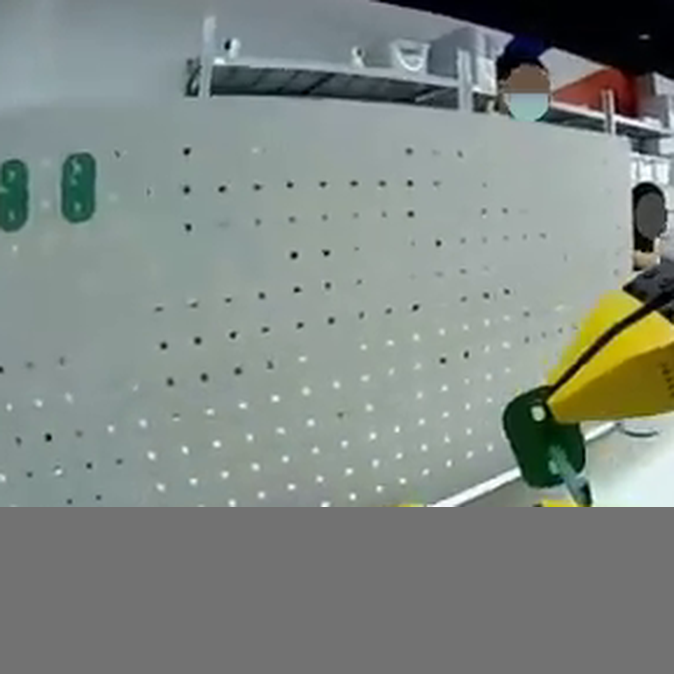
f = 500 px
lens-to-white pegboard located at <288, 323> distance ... 36.5 cm
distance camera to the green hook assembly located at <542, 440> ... 14.3 cm
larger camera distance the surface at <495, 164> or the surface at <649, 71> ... the surface at <649, 71>
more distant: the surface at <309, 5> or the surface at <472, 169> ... the surface at <309, 5>
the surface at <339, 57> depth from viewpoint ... 307.6 cm
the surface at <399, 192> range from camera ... 39.6 cm
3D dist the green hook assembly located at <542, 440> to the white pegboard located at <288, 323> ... 24.5 cm
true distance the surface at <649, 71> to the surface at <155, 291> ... 559.0 cm
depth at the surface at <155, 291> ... 32.6 cm
